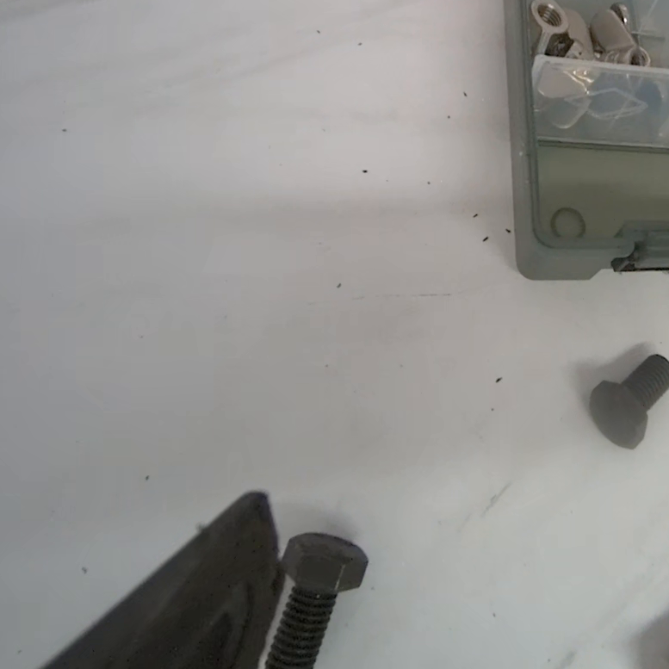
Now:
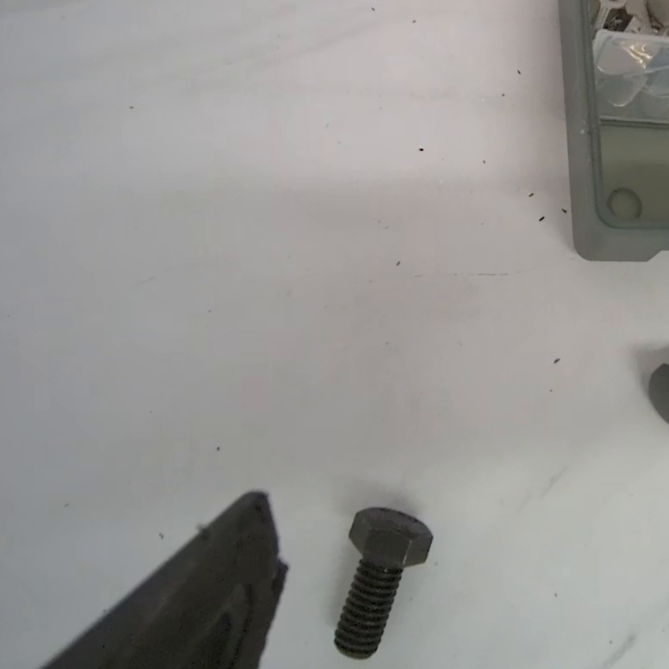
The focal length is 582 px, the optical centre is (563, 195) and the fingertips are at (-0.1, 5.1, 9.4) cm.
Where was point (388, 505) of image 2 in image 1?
[322, 529]
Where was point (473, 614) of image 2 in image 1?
[411, 637]
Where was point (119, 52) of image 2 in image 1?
[56, 73]
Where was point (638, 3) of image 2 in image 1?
[581, 28]
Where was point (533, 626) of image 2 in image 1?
[471, 647]
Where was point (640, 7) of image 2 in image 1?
[582, 32]
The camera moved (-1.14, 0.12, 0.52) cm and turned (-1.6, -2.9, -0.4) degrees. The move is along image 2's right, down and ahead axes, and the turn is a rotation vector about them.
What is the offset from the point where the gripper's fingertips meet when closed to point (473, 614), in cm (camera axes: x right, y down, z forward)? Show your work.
In image 1: (411, 637)
Lens distortion: small
With the camera's turn undone = (411, 637) rotated by (1.6, 2.9, 0.4) degrees = (442, 606)
Parallax in x = 442 - 473 = -31 px
Pixels from centre = 442 - 563 = -121 px
Depth = (focal length * move right - pixels from centre * move ahead) / parallax = (582 * (-1.14) - (-121) * 0.52) / (-31) = (-663.48 - (-62.92)) / (-31) = -600.56 / (-31) = 19.4 cm
Right of the camera: about -3.0 cm
Down from the camera: about 13.1 cm
Offset = (right, down, depth) - fingertips = (-3.0, 13.1, 19.4) - (-0.1, 5.1, 9.4) = (-2.9, 8.0, 10.0) cm
Would closing now pinch that exact spot? no
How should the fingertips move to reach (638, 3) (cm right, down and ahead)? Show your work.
In image 1: (581, 28)
Lens distortion: small
With the camera's turn undone = (581, 28) rotated by (1.6, 2.9, 0.4) degrees = (612, 10)
Parallax in x = 612 - 638 = -26 px
Pixels from centre = 612 - 563 = 49 px
Depth = (focal length * move right - pixels from centre * move ahead) / parallax = (582 * (-1.14) - 49 * 0.52) / (-26) = (-663.48 - 25.48) / (-26) = -688.96 / (-26) = 26.5 cm
Right of the camera: about 3.4 cm
Down from the camera: about -8.2 cm
Offset = (right, down, depth) - fingertips = (3.4, -8.2, 26.5) - (-0.1, 5.1, 9.4) = (3.5, -13.3, 17.1) cm
Would closing now pinch that exact spot? no
